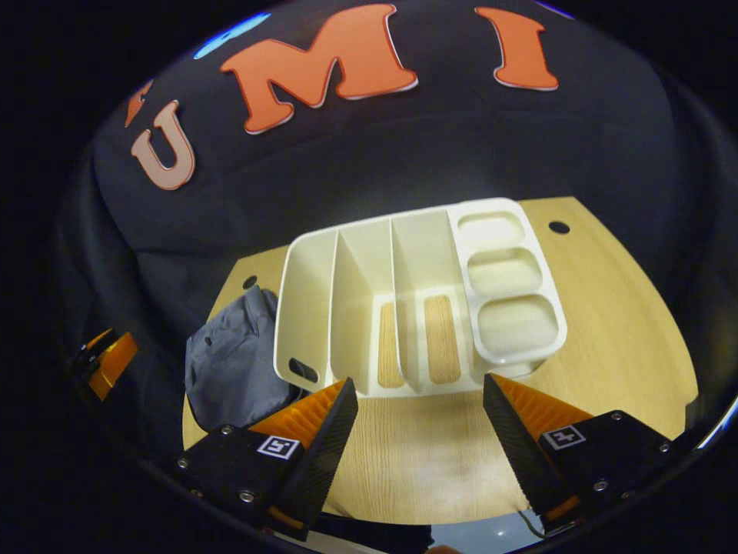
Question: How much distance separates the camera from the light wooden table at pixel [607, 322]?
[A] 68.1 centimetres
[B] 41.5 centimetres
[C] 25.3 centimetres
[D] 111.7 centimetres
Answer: [C]

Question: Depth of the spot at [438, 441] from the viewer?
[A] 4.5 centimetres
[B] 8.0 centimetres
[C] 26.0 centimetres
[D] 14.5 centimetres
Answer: [C]

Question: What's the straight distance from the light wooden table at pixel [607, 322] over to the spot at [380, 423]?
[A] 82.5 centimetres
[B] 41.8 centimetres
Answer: [B]

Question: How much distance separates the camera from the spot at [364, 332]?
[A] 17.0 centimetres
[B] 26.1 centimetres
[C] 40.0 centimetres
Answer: [C]

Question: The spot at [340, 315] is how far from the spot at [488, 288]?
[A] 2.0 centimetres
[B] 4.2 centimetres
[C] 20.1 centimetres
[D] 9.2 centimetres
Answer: [C]

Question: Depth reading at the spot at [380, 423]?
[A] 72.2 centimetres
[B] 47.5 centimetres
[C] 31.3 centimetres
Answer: [C]

